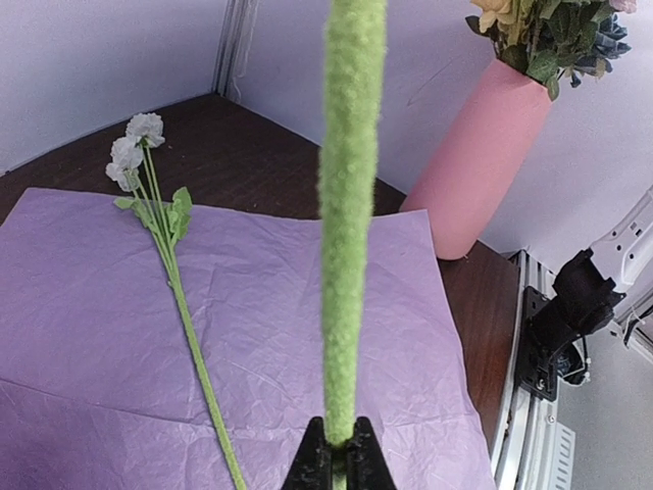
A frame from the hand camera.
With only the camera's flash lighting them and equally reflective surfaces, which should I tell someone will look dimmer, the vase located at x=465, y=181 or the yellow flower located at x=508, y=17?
The vase
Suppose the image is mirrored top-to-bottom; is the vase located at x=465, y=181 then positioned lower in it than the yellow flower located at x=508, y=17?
No
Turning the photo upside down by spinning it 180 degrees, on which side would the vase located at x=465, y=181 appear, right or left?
Left
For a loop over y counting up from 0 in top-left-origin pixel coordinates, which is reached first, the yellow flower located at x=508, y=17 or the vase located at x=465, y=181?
The yellow flower
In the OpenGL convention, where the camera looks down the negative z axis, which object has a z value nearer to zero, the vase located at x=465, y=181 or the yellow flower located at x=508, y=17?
The yellow flower
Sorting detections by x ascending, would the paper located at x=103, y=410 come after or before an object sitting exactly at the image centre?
Before
